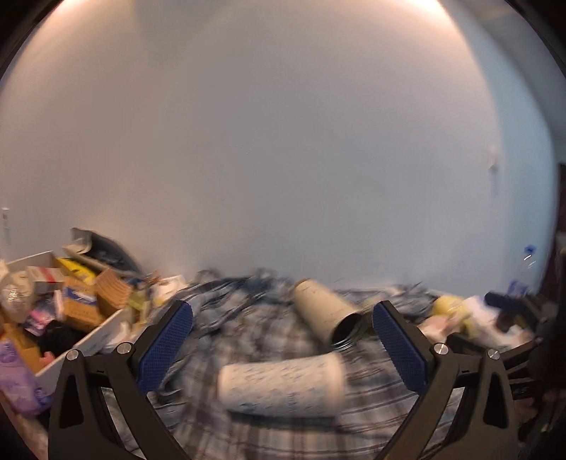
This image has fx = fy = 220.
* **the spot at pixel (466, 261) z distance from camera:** 67.4 cm
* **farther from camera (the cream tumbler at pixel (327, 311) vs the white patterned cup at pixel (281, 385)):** The cream tumbler
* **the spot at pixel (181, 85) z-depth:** 37.6 cm
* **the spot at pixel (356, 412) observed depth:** 21.7 cm
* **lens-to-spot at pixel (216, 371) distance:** 25.1 cm
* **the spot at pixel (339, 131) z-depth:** 46.8 cm
